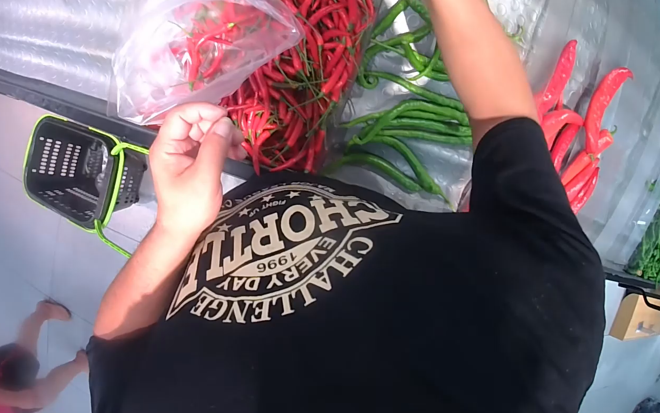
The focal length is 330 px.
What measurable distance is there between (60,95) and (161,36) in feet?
1.073

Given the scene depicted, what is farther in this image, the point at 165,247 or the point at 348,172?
the point at 348,172

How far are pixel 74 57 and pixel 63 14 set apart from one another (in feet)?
0.359

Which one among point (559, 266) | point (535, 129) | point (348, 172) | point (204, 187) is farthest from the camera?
point (348, 172)

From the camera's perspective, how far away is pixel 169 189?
10.34 inches

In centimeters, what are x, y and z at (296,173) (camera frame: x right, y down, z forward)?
(-5.7, -5.5, 54.3)

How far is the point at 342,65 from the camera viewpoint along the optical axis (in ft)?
1.443

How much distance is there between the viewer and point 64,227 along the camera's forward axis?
1.249m

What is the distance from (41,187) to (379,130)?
1.350 metres

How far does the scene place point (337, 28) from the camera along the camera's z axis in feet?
1.374

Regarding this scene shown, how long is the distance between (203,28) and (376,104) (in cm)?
31.7

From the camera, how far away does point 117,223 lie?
98.9 centimetres

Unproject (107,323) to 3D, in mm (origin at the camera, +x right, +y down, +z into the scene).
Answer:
(-255, 152, 304)

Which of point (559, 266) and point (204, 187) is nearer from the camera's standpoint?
point (559, 266)

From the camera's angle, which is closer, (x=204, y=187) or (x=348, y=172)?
(x=204, y=187)

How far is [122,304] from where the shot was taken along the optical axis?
0.308 metres

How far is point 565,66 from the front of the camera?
427mm

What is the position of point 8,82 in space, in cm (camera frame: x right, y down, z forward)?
(-80.7, -28.4, 46.8)

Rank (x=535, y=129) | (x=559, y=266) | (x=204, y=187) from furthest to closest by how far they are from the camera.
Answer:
1. (x=535, y=129)
2. (x=204, y=187)
3. (x=559, y=266)

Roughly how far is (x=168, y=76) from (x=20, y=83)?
0.504 m

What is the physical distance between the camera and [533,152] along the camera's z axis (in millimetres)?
278

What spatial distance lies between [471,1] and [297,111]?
30.7 cm

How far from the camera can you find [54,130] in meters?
0.983
